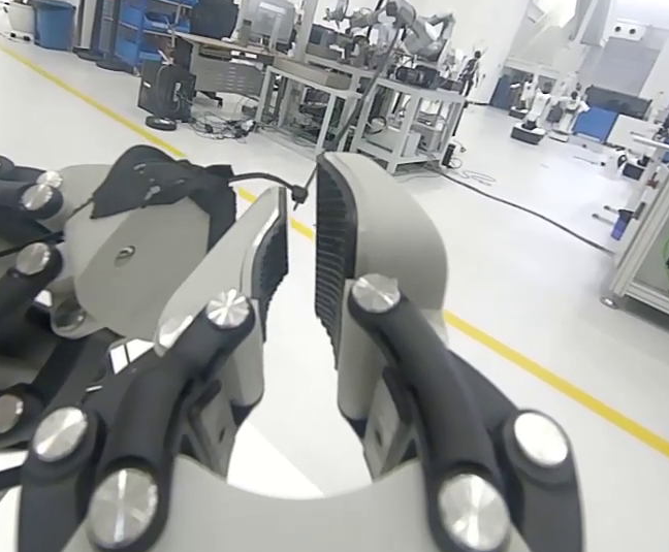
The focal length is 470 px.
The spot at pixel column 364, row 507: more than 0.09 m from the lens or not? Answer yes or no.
no
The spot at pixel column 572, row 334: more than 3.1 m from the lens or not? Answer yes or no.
no
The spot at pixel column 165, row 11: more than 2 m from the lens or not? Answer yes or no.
yes
